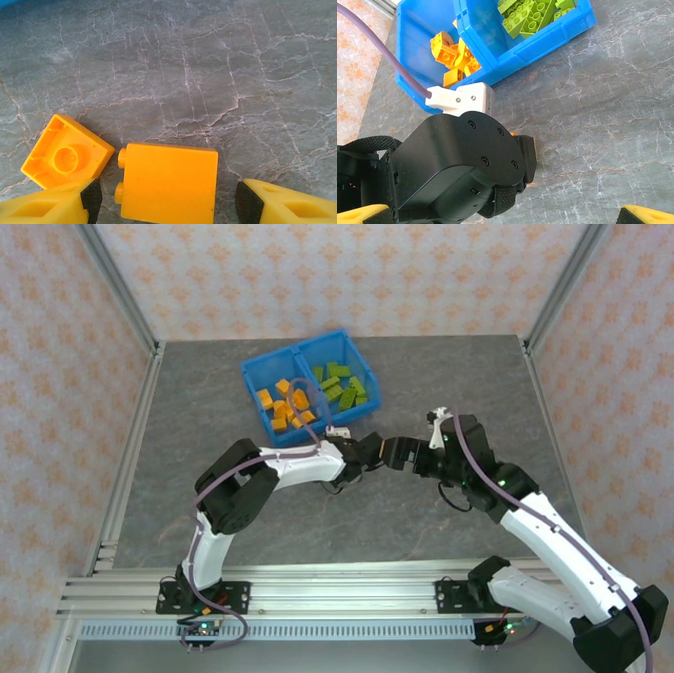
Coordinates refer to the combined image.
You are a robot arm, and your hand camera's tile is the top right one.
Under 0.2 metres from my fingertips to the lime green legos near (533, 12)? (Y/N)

N

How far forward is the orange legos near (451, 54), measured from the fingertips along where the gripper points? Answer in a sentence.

Ignoring sideways offset, the orange legos near (451, 54) is ahead of the fingertips along the gripper's axis by 37.8 centimetres.

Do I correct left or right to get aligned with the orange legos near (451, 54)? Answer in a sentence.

Horizontally, the orange legos near (451, 54) is offset from the gripper to the left.

